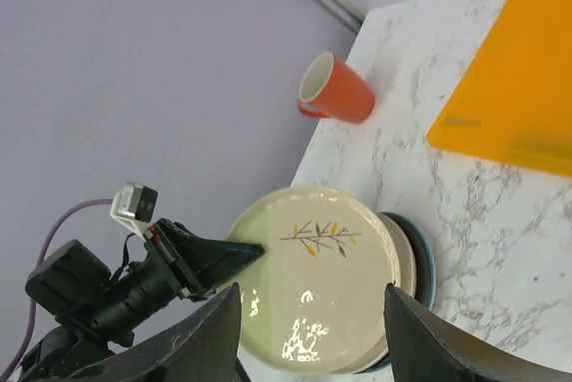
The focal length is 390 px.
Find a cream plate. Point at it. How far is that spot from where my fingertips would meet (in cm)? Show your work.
Where the fingertips would meet: pixel (312, 295), depth ≈ 14.9 cm
Cream plate: pixel (313, 292), depth ≈ 43.5 cm
Forward = object depth - fingertip depth = 43.5 - 14.9 = 28.6 cm
Right of the fingertips ≈ -0.2 cm
Down from the fingertips ≈ 3.6 cm
Distance = √(forward² + right² + down²) = √(28.6² + (-0.2)² + 3.6²) = 28.8 cm
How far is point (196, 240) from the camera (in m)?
0.446
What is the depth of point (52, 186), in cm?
62.8
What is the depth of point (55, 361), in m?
0.406
